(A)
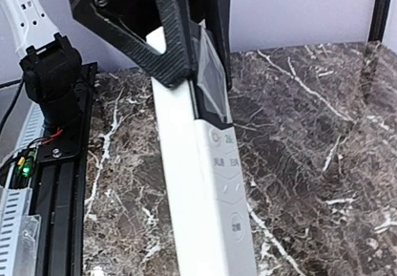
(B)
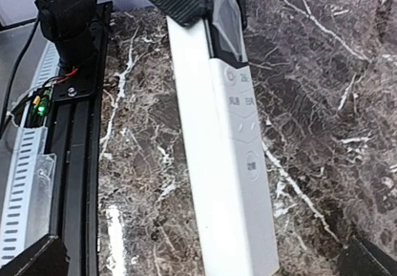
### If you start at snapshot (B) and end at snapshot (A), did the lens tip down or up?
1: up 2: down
1: up

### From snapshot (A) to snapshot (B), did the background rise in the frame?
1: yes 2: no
1: yes

